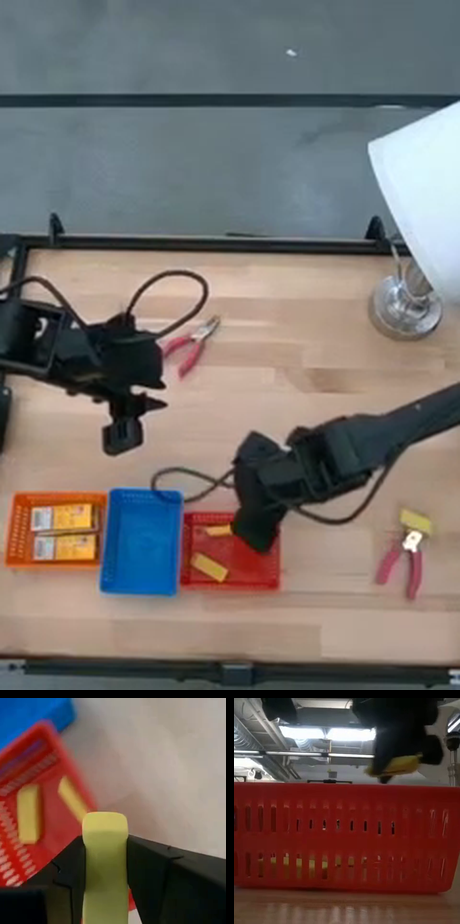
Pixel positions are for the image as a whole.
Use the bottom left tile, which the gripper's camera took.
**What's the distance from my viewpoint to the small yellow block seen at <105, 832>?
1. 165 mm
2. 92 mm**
2

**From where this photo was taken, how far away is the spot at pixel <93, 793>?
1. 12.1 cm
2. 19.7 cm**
2

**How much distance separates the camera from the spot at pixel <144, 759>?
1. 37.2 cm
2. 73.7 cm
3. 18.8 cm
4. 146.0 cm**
3

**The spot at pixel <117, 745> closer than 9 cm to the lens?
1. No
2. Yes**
1

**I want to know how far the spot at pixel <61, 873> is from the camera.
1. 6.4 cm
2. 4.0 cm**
1

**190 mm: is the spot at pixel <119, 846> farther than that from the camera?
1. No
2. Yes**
1

